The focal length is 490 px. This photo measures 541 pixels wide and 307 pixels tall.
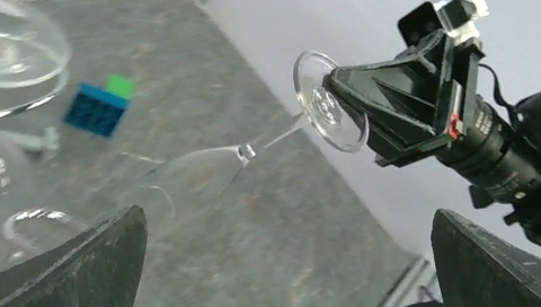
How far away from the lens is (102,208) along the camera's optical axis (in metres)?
0.614

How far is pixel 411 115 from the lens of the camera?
13.42 inches

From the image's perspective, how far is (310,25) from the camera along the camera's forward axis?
95.5 cm

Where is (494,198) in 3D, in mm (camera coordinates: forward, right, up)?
(396, 187, -37)

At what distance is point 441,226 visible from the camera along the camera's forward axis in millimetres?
134

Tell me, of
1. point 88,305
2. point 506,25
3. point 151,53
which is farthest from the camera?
point 151,53

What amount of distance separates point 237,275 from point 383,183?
15.84 inches

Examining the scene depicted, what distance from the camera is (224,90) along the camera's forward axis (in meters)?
0.908

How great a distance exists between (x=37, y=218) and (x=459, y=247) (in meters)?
0.542

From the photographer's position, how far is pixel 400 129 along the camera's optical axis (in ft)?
1.068

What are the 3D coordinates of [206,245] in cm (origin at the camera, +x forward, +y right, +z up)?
(66.9, -8.6, -12.5)

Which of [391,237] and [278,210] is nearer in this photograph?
[278,210]

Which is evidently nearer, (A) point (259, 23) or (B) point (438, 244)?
(B) point (438, 244)

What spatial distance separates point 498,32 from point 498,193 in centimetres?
47.5

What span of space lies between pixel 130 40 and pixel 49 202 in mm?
361

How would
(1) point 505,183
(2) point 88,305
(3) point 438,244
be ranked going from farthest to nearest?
1. (1) point 505,183
2. (3) point 438,244
3. (2) point 88,305

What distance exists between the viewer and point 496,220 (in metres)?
0.843

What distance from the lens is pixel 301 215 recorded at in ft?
2.693

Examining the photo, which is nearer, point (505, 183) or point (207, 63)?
point (505, 183)

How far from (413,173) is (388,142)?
59.5 cm

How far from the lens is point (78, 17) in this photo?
800 millimetres

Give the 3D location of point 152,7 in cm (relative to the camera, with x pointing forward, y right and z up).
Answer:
(93.6, -22.2, 27.7)

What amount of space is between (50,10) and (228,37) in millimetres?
359
